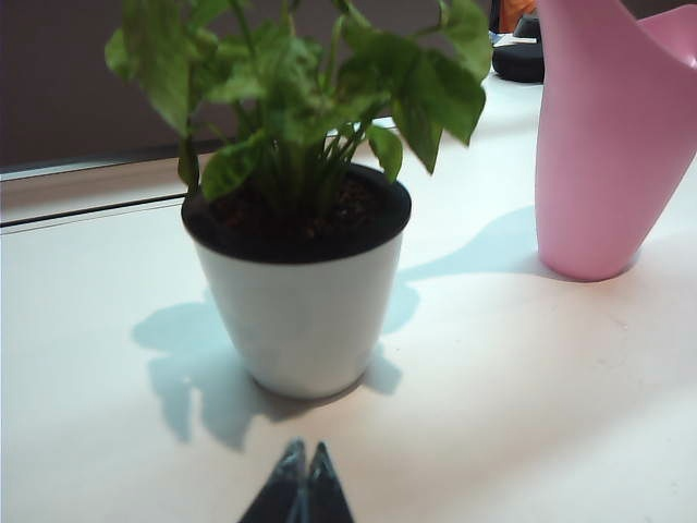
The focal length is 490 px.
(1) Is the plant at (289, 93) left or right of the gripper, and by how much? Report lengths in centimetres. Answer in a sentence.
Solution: The horizontal offset in the image from the tool tip to the plant at (289, 93) is 2.1 centimetres left.
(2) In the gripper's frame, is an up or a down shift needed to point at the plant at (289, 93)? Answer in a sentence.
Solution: To aim directly at the plant at (289, 93), the end effector must shift, in its own frame, up.
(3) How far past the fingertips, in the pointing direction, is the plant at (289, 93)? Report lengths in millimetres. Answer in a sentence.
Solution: Along where the gripper points, the separation between its tips and the plant at (289, 93) is 154 millimetres.
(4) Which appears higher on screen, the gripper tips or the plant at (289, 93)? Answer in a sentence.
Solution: The plant at (289, 93) is higher in the photo.
